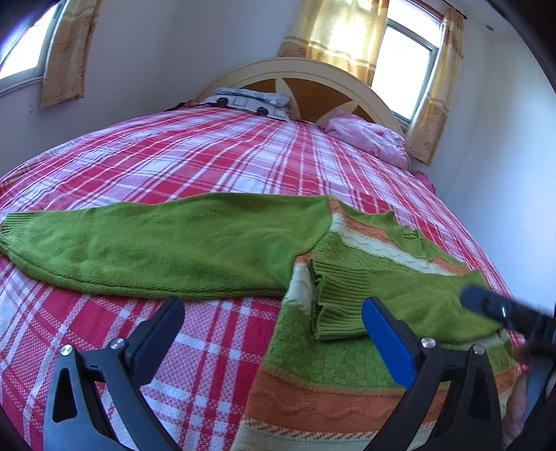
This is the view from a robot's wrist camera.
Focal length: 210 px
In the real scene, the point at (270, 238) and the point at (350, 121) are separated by 134 centimeters, point to point.
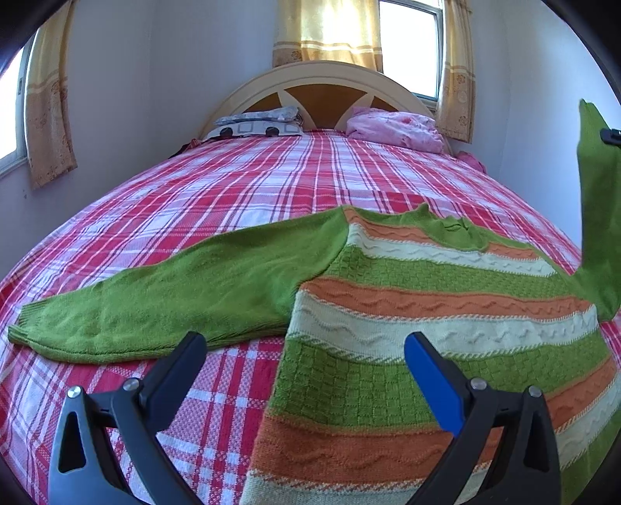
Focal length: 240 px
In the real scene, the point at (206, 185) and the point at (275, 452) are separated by 48 centimeters, point to point.
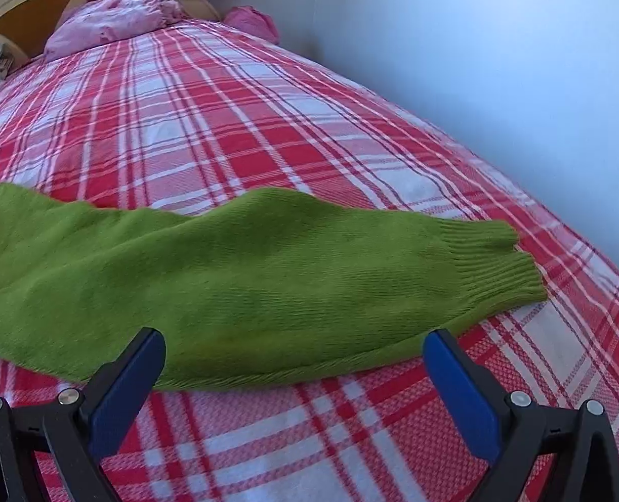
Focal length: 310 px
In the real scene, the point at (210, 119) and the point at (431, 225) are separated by 23 centimeters, point to point.
